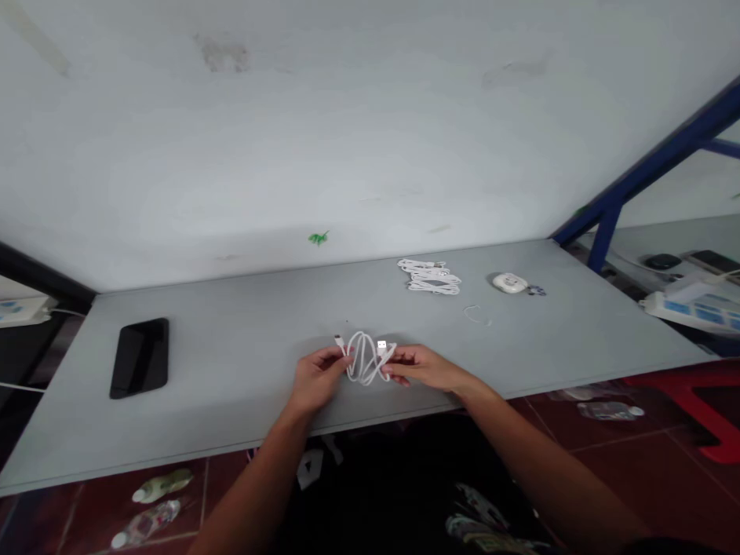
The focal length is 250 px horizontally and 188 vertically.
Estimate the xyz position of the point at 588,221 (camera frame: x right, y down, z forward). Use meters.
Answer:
(0.493, -0.172, 0.661)

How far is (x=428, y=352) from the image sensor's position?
1.289ft

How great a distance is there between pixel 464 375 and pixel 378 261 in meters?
0.336

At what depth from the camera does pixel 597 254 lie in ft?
2.209

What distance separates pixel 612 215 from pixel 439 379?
2.011ft

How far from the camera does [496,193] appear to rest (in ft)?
2.009

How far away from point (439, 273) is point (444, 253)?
0.286ft

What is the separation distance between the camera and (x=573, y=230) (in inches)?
27.41

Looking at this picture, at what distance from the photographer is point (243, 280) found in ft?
1.677

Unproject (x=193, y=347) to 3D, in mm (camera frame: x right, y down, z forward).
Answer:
(-320, 168, 412)

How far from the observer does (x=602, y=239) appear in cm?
65.4

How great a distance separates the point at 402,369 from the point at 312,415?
0.147 m

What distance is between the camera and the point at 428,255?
62.8cm

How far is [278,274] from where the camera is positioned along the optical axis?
1.756 feet

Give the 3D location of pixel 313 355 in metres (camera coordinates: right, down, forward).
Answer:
(-0.087, 0.156, 0.370)

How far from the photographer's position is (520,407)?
111.5 centimetres

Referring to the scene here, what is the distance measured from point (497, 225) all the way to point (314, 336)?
1.765 ft
